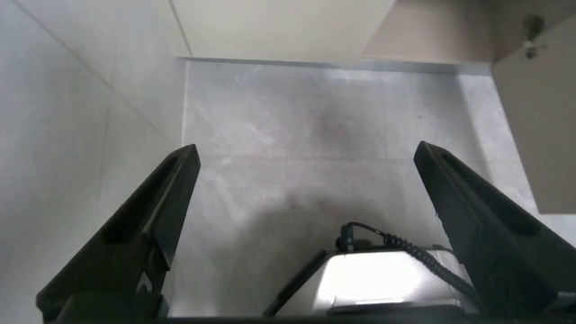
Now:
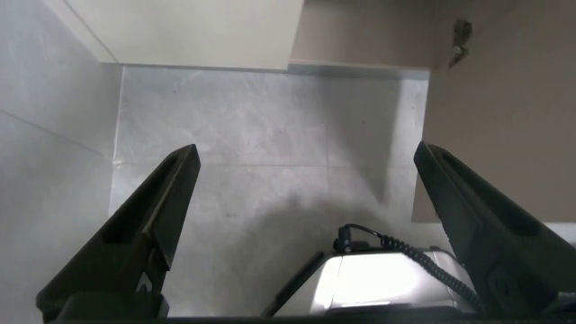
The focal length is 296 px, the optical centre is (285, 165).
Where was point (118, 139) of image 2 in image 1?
[185, 132]
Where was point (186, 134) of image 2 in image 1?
[250, 127]
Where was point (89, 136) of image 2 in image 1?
[168, 129]
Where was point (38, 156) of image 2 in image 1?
[141, 147]
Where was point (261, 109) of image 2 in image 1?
[321, 103]
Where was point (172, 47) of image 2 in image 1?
[251, 41]
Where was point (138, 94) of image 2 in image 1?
[202, 88]
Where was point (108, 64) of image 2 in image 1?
[182, 58]
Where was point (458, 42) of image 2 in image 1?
[529, 36]
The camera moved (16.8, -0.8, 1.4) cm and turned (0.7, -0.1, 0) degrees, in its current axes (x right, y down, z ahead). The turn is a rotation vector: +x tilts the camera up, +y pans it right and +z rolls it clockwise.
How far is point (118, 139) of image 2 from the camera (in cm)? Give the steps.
Same point in image 1: (185, 132)
Lens distortion: small
With the camera's turn undone = (185, 132) rotated by (-0.7, 0.1, 0) degrees = (186, 136)
Shift in x = 186 - 118 = 68 px
Pixels from centre = 186 - 285 = -99 px
Depth = (focal length × move right - pixels from centre × move ahead) / shift = (296 × 16.8 - (-99) × 1.4) / 68 = (4972.8 - (-138.6)) / 68 = 5111.4 / 68 = 75.2 cm
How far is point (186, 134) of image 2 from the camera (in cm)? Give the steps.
Same point in image 1: (250, 127)
Lens distortion: small
With the camera's turn undone = (250, 127) rotated by (-0.7, 0.1, 0) degrees = (251, 131)
Shift in x = 251 - 186 = 65 px
Pixels from centre = 251 - 285 = -34 px
Depth = (focal length × move right - pixels from centre × move ahead) / shift = (296 × 16.8 - (-34) × 1.4) / 65 = (4972.8 - (-47.6)) / 65 = 5020.4 / 65 = 77.2 cm
